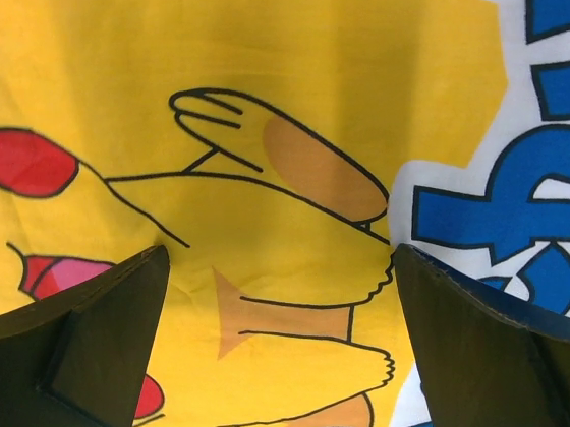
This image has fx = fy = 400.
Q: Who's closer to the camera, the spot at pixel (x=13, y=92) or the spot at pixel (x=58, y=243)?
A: spot at pixel (x=13, y=92)
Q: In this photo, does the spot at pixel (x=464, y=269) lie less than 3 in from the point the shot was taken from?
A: no
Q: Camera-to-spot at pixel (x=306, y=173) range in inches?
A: 5.1
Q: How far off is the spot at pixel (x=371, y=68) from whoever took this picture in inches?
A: 4.5
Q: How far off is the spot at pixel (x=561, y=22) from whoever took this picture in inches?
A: 4.2
